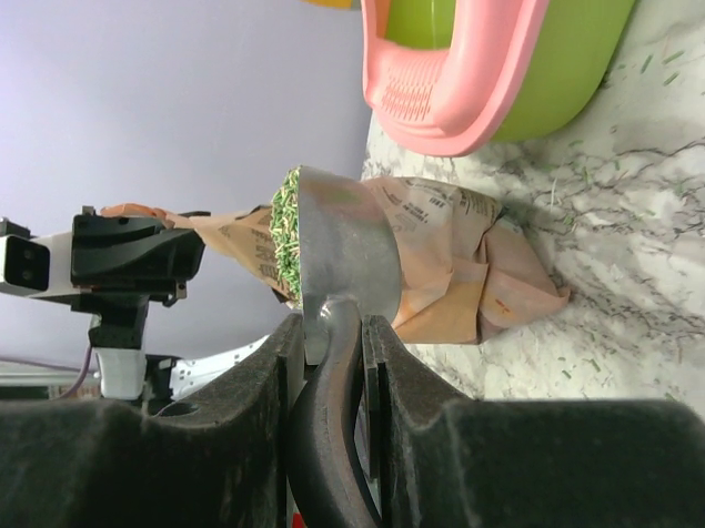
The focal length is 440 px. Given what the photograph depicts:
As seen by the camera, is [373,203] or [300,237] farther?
[373,203]

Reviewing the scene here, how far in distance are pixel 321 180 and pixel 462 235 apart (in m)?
0.158

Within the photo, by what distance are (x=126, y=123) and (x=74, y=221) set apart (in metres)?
0.445

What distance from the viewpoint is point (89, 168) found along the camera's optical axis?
2.496 feet

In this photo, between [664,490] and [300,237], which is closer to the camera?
[664,490]

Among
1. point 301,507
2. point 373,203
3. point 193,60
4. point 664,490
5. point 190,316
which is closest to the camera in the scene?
point 664,490

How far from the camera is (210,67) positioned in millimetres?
732

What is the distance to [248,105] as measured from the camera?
770 millimetres

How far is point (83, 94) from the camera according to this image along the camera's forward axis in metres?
0.712

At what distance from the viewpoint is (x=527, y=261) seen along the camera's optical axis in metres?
0.311

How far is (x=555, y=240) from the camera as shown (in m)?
0.307

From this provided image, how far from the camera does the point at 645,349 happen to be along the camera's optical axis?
23.4 cm

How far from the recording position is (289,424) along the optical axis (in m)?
0.097

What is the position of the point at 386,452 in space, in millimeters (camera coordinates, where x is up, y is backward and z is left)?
(-35, -81, -6)

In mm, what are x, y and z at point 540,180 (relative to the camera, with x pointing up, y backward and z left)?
(63, -327, -141)

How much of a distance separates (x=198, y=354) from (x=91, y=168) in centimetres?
44.2

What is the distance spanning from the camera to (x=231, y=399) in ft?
0.256

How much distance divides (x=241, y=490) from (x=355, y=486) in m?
0.028

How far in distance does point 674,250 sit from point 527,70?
0.122 metres

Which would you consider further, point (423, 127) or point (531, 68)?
point (423, 127)

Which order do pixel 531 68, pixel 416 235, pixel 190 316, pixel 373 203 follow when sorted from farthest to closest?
pixel 190 316 > pixel 416 235 > pixel 531 68 > pixel 373 203

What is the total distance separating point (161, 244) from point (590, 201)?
1.087 ft

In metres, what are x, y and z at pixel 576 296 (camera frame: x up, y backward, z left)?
(-0.022, -0.285, -0.148)
